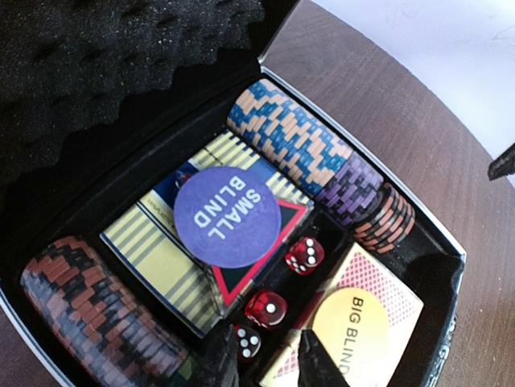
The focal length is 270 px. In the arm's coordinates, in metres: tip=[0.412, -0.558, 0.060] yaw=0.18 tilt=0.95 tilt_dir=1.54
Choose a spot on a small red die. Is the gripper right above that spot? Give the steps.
Small red die: pixel (249, 339)
Going straight down, the gripper lands at: (253, 341)
Gap right in the image ≈ -0.002 m
Gap up in the image ≈ 0.001 m
Image right, in the arm's axes = (cos(yaw), sin(yaw)) = (cos(0.18), sin(0.18)) = (0.984, 0.179)
Image up, in the arm's axes = (-sin(yaw), cos(yaw)) = (-0.179, 0.984)
Move = gap right · image right + gap up · image up = -0.002 · (0.984, 0.179) + 0.001 · (-0.179, 0.984) = (-0.002, 0.001) m
New position = tip + move = (0.412, -0.558) + (-0.002, 0.001) = (0.410, -0.557) m
Length of the move = √((-0.002)² + 0.001²) = 0.002 m
Lined up (within 0.02 m)? 0.002 < 0.02, so yes
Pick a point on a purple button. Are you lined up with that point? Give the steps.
Purple button: pixel (226, 210)
Going straight down, the gripper lands at: (253, 341)
Gap right in the image ≈ -0.019 m
Gap up in the image ≈ 0.054 m
Image right, in the arm's axes = (cos(yaw), sin(yaw)) = (cos(0.18), sin(0.18)) = (0.984, 0.179)
Image up, in the arm's axes = (-sin(yaw), cos(yaw)) = (-0.179, 0.984)
Move = gap right · image right + gap up · image up = -0.019 · (0.984, 0.179) + 0.054 · (-0.179, 0.984) = (-0.028, 0.050) m
New position = tip + move = (0.412, -0.558) + (-0.028, 0.050) = (0.384, -0.508) m
Length of the move = √((-0.028)² + 0.050²) = 0.057 m
Lined up (within 0.02 m)? 0.057 ≥ 0.02, so no
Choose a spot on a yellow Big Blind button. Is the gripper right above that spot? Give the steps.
Yellow Big Blind button: pixel (351, 324)
Going straight down, the gripper lands at: (253, 341)
Gap right in the image ≈ 0.047 m
Gap up in the image ≈ 0.007 m
Image right, in the arm's axes = (cos(yaw), sin(yaw)) = (cos(0.18), sin(0.18)) = (0.984, 0.179)
Image up, in the arm's axes = (-sin(yaw), cos(yaw)) = (-0.179, 0.984)
Move = gap right · image right + gap up · image up = 0.047 · (0.984, 0.179) + 0.007 · (-0.179, 0.984) = (0.045, 0.015) m
New position = tip + move = (0.412, -0.558) + (0.045, 0.015) = (0.457, -0.543) m
Length of the move = √(0.045² + 0.015²) = 0.047 m
Lined up (within 0.02 m)? 0.047 ≥ 0.02, so no
